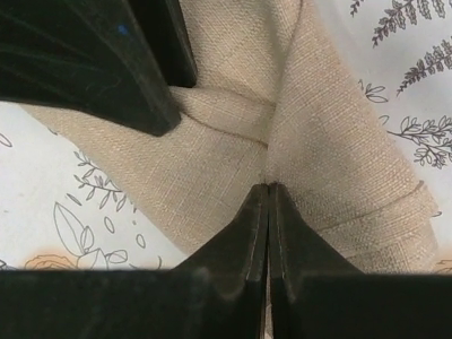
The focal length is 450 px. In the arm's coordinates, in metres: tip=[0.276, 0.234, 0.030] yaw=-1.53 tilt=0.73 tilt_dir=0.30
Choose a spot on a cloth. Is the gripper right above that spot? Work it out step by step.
Cloth: at (277, 111)
Going straight down, the gripper lands at: (280, 182)
Offset right in the image ≈ 0.004 m
Offset up in the image ≈ 0.029 m
Image right, in the arm's axes = (cos(yaw), sin(yaw)) = (cos(-1.53), sin(-1.53)) = (0.041, -0.999)
Image up, in the arm's axes = (-sin(yaw), cos(yaw)) = (0.999, 0.041)
Move = offset right × image right + offset up × image up = 0.004 × (0.041, -0.999) + 0.029 × (0.999, 0.041) = (0.029, -0.003) m
New position = tip + move = (0.276, 0.234) + (0.029, -0.003) = (0.305, 0.231) m
Distance to move = √(0.029² + (-0.003)²) = 0.029 m
Lined up (within 0.02 m)? 0.029 ≥ 0.02, so no
